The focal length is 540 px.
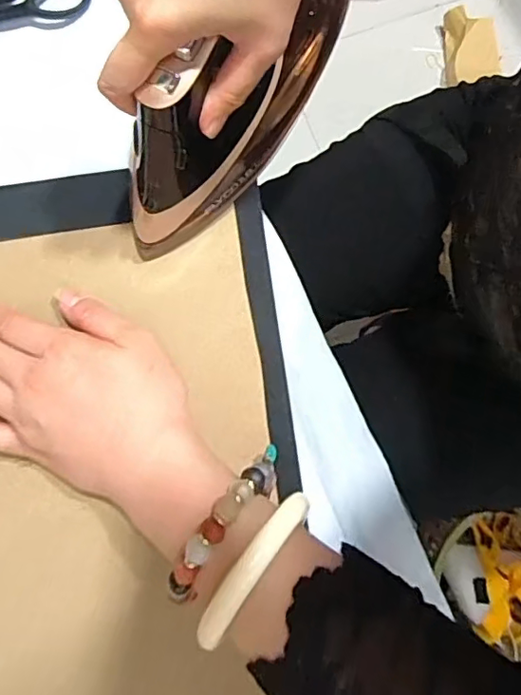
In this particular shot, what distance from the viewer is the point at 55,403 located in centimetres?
32.8

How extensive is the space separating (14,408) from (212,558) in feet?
0.453

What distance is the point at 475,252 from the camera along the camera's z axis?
0.377m

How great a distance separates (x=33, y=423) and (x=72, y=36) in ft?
0.904

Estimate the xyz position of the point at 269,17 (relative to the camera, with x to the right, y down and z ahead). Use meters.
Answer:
(0.004, -0.149, 0.214)

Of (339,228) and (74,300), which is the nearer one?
(74,300)

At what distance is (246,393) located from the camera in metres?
0.367

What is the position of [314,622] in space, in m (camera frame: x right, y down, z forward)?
(0.026, 0.112, 0.288)

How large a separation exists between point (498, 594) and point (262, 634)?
0.782 metres

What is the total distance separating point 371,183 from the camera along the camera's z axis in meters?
0.461

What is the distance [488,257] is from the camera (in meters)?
0.357

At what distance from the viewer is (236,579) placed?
298 millimetres

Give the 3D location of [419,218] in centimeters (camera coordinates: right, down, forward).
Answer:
(14.4, -12.0, 46.7)

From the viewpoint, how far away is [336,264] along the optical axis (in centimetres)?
49.8

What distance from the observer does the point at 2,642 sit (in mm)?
365

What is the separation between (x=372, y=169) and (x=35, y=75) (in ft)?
0.946

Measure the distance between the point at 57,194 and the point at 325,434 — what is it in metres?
0.257

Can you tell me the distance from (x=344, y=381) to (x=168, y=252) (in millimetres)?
177

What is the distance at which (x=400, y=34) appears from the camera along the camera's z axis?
1.072 metres
